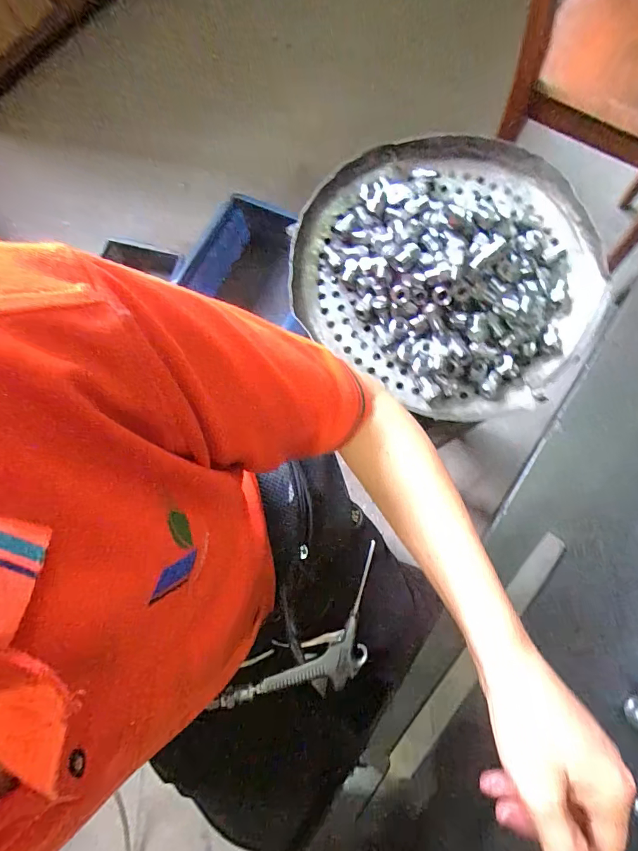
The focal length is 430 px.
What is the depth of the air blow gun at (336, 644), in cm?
50.5
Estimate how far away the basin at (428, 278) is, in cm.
52.7
